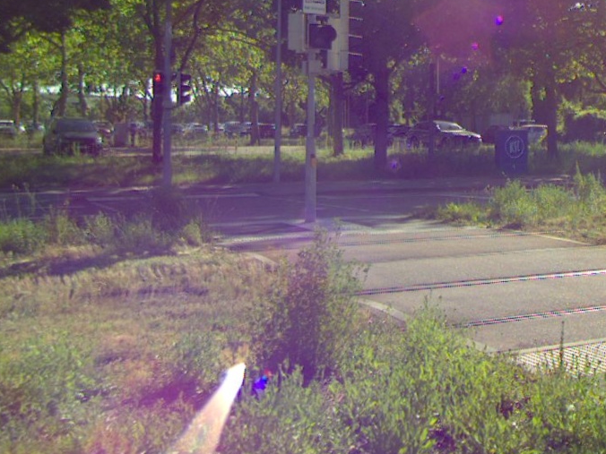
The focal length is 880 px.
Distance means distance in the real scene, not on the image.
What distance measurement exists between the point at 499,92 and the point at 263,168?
40944mm

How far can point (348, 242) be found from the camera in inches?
422

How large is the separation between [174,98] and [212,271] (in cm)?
1475

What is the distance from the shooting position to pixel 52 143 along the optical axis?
36352mm

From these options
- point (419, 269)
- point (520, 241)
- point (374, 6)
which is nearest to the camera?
point (419, 269)

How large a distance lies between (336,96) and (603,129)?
62.5 feet

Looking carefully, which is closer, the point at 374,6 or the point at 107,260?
the point at 107,260

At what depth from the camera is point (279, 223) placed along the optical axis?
1311 centimetres

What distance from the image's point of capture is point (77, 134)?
37565 mm

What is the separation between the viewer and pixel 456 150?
3523 cm

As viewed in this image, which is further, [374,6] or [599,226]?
[374,6]

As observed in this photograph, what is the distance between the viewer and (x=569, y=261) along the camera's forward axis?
908cm

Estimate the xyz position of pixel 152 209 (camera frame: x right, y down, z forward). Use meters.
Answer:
(-2.02, -0.25, 12.62)

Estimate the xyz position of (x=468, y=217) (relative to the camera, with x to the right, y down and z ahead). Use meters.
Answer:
(2.53, -0.13, 13.33)

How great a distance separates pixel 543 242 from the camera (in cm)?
1071

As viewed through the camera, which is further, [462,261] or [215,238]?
[215,238]

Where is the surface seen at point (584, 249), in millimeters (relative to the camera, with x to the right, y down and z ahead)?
(3220, 265, 9895)

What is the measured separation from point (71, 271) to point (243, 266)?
165 centimetres

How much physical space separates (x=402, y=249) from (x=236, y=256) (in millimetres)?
2001

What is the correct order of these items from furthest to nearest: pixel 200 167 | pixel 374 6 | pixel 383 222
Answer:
pixel 200 167, pixel 374 6, pixel 383 222

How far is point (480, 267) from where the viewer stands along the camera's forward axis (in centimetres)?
873

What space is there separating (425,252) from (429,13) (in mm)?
16567

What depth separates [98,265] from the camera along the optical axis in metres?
9.15
